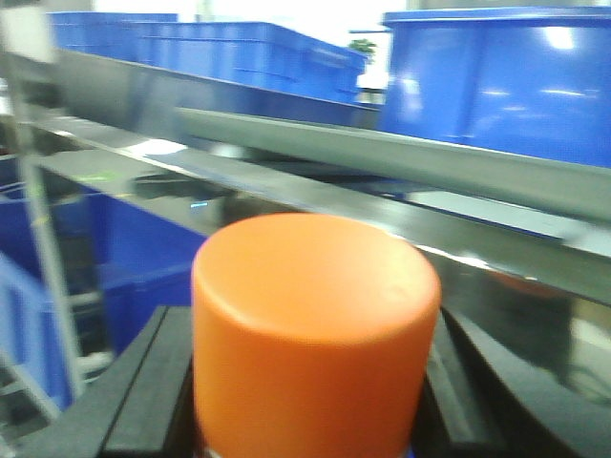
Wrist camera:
Less than 30 centimeters from the camera: is that where the point at column 24, row 355 is? -> No
Less than 20 centimeters from the camera: is that where the orange capacitor at column 315, row 324 is? -> Yes
Less than 210 centimeters from the camera: is that where the point at column 336, row 61 is? -> Yes
Less than 100 centimeters from the camera: is that where the point at column 595, row 40 is? -> Yes
Less than 55 centimeters from the camera: is that where the point at column 18, row 322 is? -> No
Less than 200 centimeters from the camera: is that where the point at column 115, row 227 is? -> Yes
